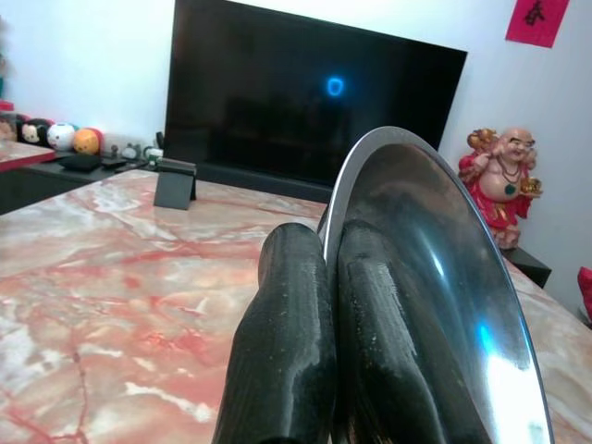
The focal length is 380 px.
[request] What's the depth of the surface at column 495, row 220 in this frame in cm? A rough figure will do. Digits only.
[reply] 142
[request] Depth reading at the surface at column 141, row 394 in cm? A rough figure will do. Digits only.
[reply] 28
[request] Let me know the depth of the surface at column 464, row 174. Use cm. A rough figure will do. Digits only.
[reply] 141
[request] Is the surface at column 101, row 195 or the surface at column 448, row 254 the nearer one?
[reply] surface at column 448, row 254
[request] how far away is the surface at column 495, row 220 from the surface at column 141, row 394
Use cm. A rough figure will do. Digits only.
[reply] 143
